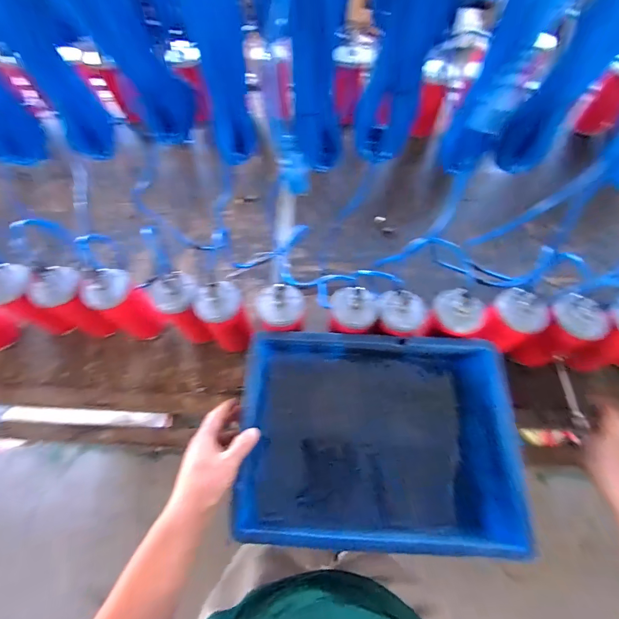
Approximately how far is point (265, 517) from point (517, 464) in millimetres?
384

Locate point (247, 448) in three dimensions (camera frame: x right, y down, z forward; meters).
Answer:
(-0.087, 0.193, 0.456)

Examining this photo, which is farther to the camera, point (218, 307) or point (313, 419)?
point (313, 419)

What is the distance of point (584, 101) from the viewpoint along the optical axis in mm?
874

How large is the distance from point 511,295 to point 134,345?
2.354 ft

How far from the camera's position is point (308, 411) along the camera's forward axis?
608 mm

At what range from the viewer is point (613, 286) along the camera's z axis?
21.96 inches

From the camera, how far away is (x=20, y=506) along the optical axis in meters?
1.444

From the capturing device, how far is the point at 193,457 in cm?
41.9

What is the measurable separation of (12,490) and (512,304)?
2.030m

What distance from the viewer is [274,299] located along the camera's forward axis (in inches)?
21.04

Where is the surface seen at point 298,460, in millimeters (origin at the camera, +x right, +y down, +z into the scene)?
(-19, 265, 576)

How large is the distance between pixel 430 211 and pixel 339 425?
1.915ft

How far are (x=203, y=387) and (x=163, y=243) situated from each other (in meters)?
0.335

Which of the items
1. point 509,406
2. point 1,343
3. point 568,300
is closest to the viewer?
point 509,406

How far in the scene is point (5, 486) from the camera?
1.426 meters

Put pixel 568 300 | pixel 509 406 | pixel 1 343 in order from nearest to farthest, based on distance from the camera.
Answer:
pixel 509 406 < pixel 568 300 < pixel 1 343

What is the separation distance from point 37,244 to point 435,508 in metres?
1.073

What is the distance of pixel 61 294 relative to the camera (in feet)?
1.894

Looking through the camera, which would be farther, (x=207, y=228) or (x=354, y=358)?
(x=207, y=228)

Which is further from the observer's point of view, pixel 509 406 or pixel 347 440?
pixel 347 440

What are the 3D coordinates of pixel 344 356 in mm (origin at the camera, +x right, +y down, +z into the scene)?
(65, 89, 613)

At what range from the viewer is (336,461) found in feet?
1.890
